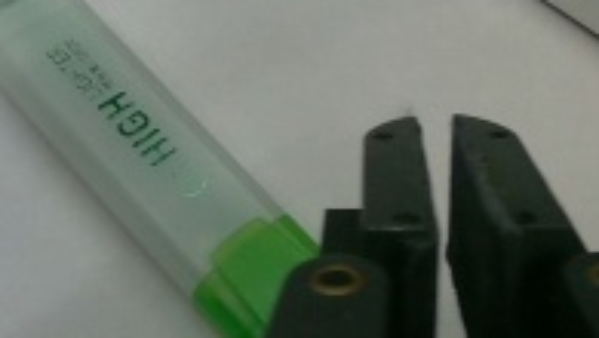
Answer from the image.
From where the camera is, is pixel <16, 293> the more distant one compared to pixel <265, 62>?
no
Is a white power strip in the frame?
no
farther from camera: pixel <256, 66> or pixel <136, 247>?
My answer is pixel <256, 66>.
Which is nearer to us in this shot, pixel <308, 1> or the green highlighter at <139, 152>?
Should be the green highlighter at <139, 152>.
